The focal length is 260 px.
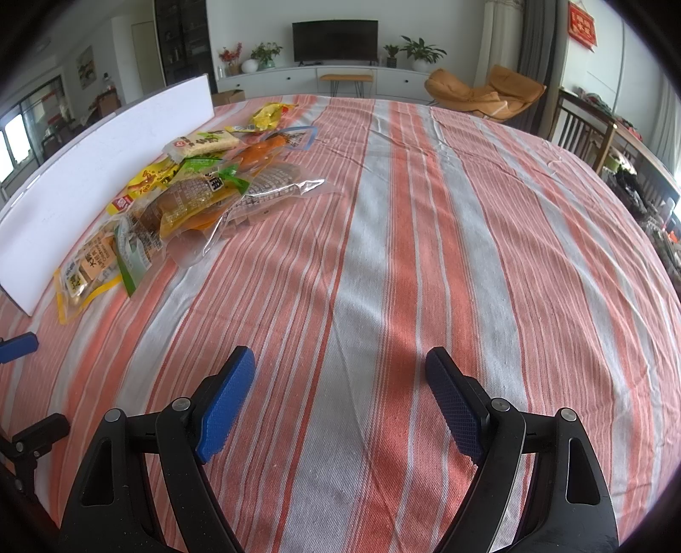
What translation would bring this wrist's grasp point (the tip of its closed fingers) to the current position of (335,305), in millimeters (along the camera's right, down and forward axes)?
(-2, -24, 5)

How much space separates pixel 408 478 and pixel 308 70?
2.87m

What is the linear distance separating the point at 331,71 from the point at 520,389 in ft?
9.11

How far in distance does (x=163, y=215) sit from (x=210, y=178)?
37 millimetres

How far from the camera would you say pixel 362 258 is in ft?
0.51

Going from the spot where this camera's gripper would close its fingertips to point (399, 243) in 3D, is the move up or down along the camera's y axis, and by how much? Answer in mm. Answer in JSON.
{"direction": "up", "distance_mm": 60}

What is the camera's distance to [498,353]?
0.11 meters

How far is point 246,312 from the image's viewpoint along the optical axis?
0.435ft

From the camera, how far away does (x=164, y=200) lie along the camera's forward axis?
129 mm

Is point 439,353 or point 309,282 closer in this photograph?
point 439,353

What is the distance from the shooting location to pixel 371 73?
188.5cm

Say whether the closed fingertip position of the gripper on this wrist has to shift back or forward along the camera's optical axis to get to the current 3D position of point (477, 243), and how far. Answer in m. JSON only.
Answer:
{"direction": "forward", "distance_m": 0.032}

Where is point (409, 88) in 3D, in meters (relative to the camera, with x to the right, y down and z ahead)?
(0.679, -1.823, 1.917)

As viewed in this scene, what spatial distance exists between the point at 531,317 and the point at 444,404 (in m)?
0.09

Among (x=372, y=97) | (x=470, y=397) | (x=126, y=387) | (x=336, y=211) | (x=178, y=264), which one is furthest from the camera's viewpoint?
(x=372, y=97)

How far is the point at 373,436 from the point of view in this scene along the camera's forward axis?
0.09m

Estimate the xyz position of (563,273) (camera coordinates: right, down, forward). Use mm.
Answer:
(170, -6, 143)

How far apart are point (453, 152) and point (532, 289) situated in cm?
19.7

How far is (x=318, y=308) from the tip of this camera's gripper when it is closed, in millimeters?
26

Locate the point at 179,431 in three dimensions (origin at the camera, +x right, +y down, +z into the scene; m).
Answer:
(-0.045, 0.042, 0.055)

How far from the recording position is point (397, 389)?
106 mm

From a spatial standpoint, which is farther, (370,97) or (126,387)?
(370,97)

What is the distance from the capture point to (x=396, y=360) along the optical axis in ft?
0.38

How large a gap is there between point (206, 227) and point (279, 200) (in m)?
0.06

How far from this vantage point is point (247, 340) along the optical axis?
4.81 inches

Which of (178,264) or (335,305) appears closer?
(335,305)

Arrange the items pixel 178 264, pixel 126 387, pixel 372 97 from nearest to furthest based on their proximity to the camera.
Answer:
pixel 126 387
pixel 178 264
pixel 372 97
